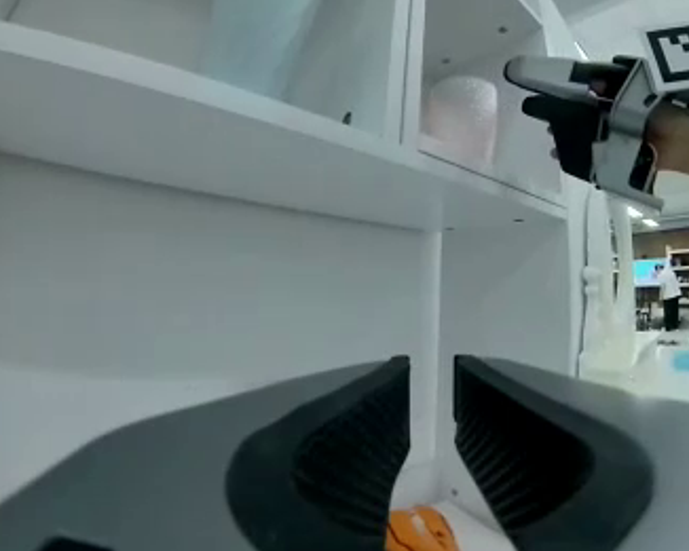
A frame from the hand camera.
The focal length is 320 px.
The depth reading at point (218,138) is 18.9 cm.
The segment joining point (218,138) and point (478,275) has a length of 41.8 cm.
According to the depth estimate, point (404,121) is 20.5 cm from the camera.
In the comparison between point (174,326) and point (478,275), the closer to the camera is point (174,326).
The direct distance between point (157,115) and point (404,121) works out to 15.8 cm.
